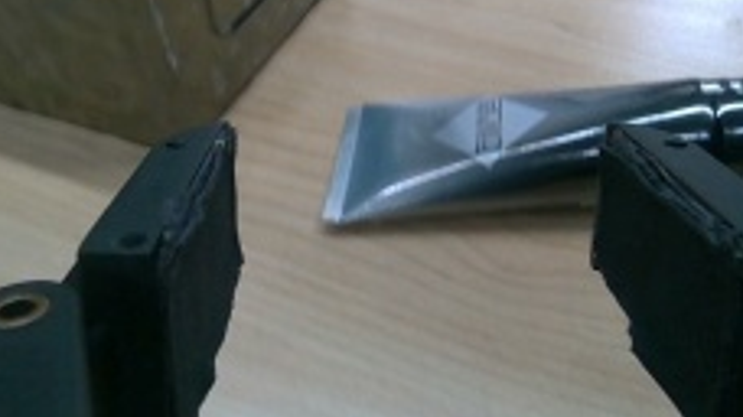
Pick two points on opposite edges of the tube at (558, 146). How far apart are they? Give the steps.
True span ≈ 3.7 cm
Opposite edges: (554, 92), (563, 203)
Span in pixels = √((563 - 554)² + (203 - 92)²) = 111 px
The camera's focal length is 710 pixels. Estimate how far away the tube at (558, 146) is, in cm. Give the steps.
Depth = focal length · true span / span in pixels = 710 · 3.7 / 111 = 23.7 cm
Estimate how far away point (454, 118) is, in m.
0.236
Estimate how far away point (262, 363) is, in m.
0.201
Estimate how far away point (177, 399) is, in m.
0.072
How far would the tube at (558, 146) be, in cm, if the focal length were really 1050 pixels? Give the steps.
Depth = focal length · true span / span in pixels = 1050 · 3.7 / 111 = 35.0 cm
